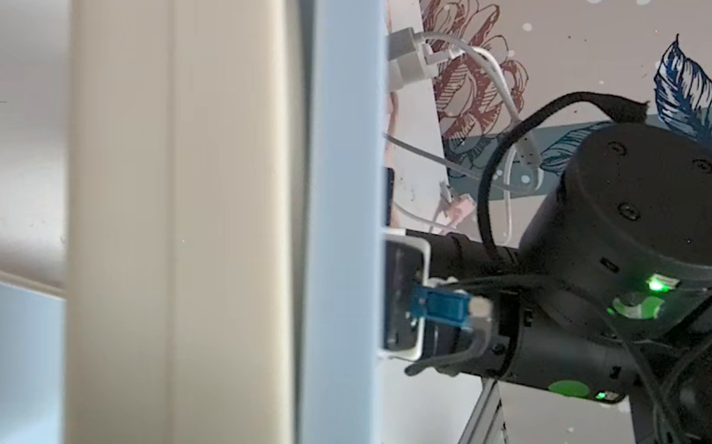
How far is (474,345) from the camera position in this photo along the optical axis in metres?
0.30

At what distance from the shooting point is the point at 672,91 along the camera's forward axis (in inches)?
32.53

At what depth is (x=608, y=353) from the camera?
298 millimetres

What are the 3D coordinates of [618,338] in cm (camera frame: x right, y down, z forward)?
(9.7, 3.9, 28.5)

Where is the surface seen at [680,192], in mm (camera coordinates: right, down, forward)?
(107, -13, 246)

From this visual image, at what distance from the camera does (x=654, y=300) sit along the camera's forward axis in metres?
0.26

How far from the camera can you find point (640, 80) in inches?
32.84

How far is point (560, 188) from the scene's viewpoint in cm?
26.3

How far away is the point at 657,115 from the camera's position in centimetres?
83.7

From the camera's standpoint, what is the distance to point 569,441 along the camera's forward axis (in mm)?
957

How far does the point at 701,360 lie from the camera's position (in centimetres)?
29.3

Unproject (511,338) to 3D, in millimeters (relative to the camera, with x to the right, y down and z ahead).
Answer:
(61, 44, 299)
